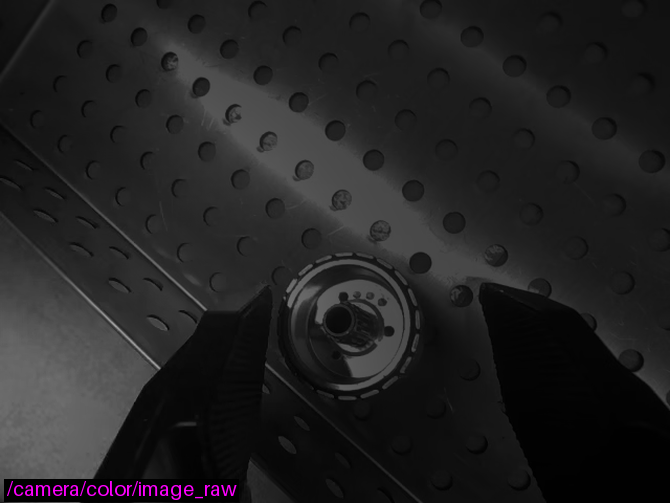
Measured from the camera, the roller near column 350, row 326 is one hundred fourteen millimetres away.
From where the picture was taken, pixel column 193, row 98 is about one hundred forty-three millimetres away.
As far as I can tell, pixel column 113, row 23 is one hundred forty-seven millimetres from the camera.
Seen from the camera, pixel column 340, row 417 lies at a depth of one hundred thirty-four millimetres.
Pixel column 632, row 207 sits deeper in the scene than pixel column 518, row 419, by forty-two millimetres.
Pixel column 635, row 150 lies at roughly one hundred twenty-four millimetres from the camera.
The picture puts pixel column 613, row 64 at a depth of one hundred twenty-five millimetres.
